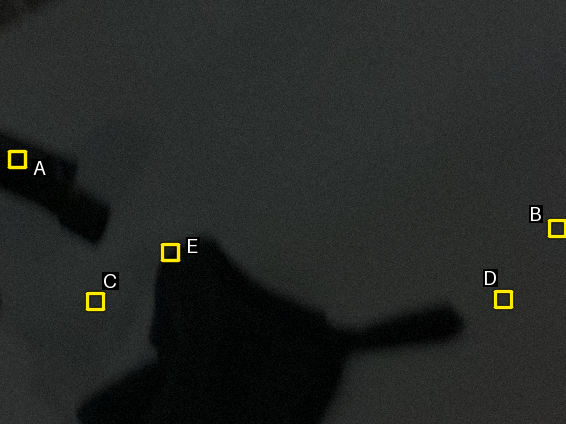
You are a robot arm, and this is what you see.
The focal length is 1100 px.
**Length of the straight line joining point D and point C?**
17.8 centimeters

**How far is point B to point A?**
20.9 centimeters

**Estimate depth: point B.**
43.4 centimeters

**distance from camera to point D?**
41.4 centimeters

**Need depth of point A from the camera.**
41.2 centimeters

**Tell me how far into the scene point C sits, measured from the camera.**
48.1 centimeters

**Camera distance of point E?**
44.3 centimeters

